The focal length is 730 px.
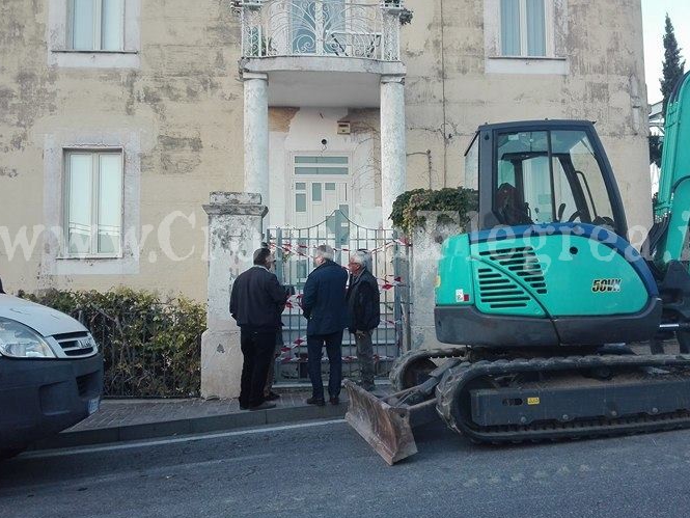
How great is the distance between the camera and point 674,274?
265 inches

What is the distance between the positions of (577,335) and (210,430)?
393 centimetres

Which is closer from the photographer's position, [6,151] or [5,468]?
[5,468]

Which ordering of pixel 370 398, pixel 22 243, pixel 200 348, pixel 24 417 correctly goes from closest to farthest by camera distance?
pixel 24 417 < pixel 370 398 < pixel 200 348 < pixel 22 243

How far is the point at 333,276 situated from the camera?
801 centimetres

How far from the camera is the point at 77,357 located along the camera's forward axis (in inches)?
226

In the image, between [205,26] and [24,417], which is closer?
[24,417]

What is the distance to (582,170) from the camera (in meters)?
6.18

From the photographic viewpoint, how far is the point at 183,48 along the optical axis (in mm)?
13361

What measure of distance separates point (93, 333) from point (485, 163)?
5.48m

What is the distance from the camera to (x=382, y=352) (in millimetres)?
9912

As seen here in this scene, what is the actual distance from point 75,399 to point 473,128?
396 inches

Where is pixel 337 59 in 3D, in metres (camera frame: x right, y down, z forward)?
(-0.12, -3.33, 12.10)

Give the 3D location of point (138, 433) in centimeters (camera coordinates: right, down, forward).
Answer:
(-210, 177, 748)

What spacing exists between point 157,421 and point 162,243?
611cm

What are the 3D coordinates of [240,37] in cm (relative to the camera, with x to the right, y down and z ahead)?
(-194, -409, 1342)

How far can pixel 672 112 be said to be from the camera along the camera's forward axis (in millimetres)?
7206

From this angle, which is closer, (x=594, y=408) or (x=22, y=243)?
(x=594, y=408)

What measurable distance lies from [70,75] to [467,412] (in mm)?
10479

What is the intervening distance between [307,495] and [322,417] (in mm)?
3030

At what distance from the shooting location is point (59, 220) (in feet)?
43.0

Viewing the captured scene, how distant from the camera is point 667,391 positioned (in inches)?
238

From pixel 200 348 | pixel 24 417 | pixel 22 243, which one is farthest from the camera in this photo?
pixel 22 243
